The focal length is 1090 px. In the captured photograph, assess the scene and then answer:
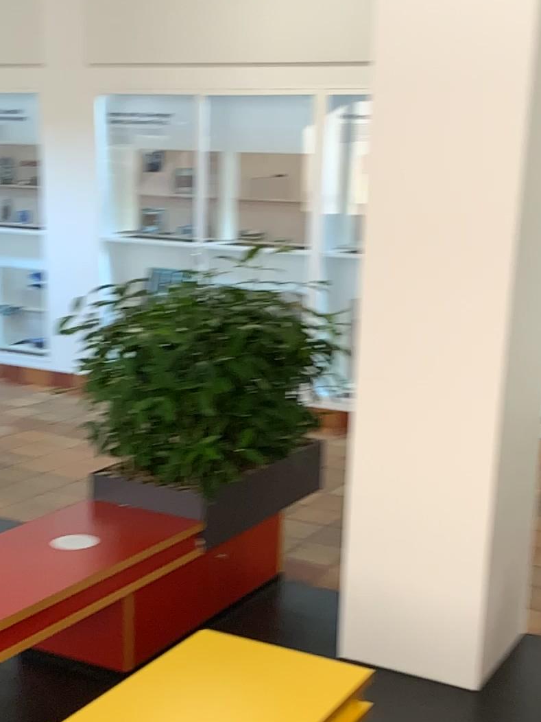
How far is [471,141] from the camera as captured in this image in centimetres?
329

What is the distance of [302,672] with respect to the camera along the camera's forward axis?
2641 millimetres

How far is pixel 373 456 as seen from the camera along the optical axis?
3.60 m

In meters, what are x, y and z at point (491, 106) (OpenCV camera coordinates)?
(0.64, -0.73, 3.23)

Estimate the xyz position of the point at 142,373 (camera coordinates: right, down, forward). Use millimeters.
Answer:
(-444, 46, 3812)

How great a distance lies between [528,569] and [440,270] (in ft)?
6.19

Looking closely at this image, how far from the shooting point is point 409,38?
3.35m

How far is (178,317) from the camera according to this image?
3.91 meters

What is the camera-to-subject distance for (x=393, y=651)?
12.0ft

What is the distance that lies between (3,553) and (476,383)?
1577 millimetres

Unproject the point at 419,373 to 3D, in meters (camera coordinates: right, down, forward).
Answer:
(0.47, 0.04, 3.46)

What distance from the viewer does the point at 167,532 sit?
3763 mm

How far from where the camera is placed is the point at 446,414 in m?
3.43

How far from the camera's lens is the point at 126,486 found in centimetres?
401
